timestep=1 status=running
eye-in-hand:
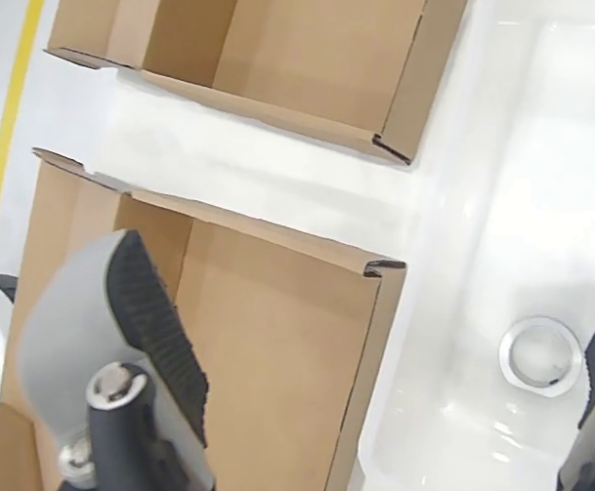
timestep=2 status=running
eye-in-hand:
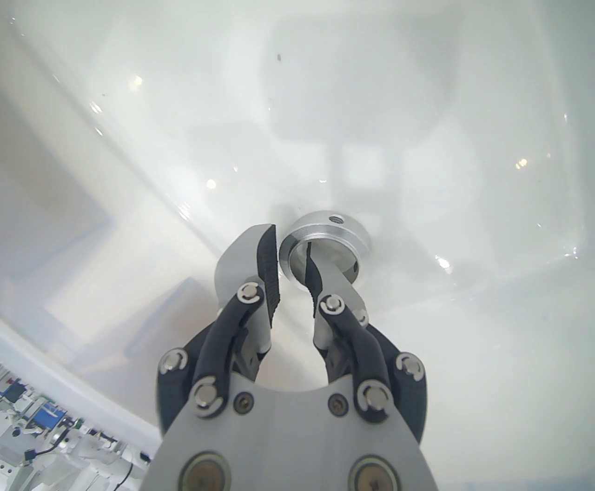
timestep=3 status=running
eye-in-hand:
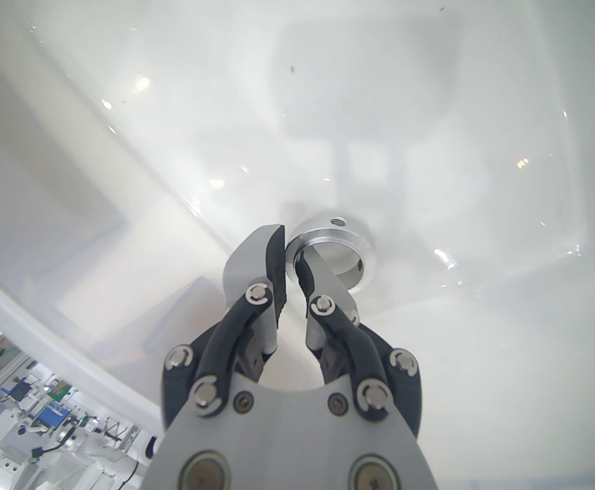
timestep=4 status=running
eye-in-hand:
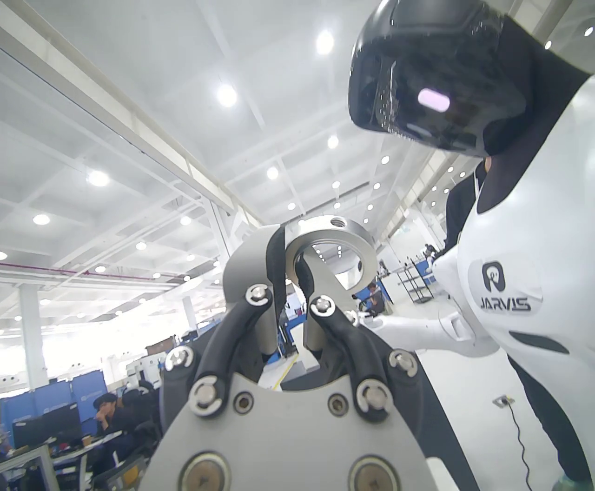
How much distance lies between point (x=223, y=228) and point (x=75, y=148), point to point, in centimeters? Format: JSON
{"estimate_cm": 321.9}
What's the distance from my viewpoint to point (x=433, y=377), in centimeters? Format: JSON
{"estimate_cm": 236.9}
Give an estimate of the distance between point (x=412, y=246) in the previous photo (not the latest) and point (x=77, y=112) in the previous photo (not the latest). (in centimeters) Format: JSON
{"estimate_cm": 21.4}
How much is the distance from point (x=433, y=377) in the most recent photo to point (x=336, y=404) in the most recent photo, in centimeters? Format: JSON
{"estimate_cm": 311.9}
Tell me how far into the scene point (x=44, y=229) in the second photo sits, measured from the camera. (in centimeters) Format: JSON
{"estimate_cm": 13.0}
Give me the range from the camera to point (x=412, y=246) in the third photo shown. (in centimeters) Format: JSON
{"estimate_cm": 12.1}
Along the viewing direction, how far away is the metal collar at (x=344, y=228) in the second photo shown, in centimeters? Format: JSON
{"estimate_cm": 11.0}
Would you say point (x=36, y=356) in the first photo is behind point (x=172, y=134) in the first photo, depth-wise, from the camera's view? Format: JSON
{"estimate": false}
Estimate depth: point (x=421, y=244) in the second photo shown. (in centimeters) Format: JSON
{"estimate_cm": 11.2}
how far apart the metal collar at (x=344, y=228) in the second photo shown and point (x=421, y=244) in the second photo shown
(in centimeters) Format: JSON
{"estimate_cm": 4.1}
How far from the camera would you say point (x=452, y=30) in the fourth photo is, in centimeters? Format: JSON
{"estimate_cm": 19.9}
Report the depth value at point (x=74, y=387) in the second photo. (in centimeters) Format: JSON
{"estimate_cm": 7.5}
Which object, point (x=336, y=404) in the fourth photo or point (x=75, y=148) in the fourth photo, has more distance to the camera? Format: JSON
{"estimate": "point (x=75, y=148) in the fourth photo"}
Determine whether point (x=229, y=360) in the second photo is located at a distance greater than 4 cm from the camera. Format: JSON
{"estimate": true}
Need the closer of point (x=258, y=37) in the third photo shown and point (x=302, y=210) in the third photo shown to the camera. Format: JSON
{"estimate": "point (x=258, y=37) in the third photo shown"}
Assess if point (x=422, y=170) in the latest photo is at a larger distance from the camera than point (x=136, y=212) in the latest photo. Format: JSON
{"estimate": true}
